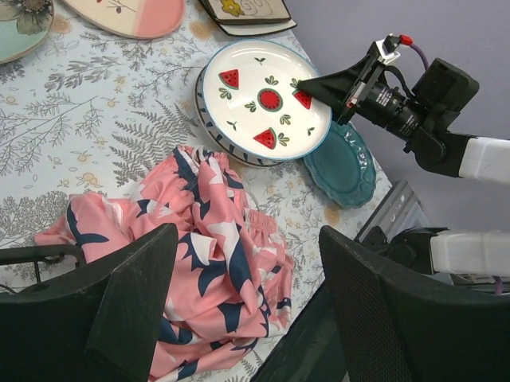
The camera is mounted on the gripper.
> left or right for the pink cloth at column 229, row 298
left
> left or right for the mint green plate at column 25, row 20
left
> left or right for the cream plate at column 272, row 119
right
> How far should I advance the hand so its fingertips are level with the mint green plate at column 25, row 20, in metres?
0.316 m
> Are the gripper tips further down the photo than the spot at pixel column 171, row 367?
no
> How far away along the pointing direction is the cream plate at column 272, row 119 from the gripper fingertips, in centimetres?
30.9 cm
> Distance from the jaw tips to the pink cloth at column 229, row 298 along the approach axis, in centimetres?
4.2 cm
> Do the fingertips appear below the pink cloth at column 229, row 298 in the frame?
no
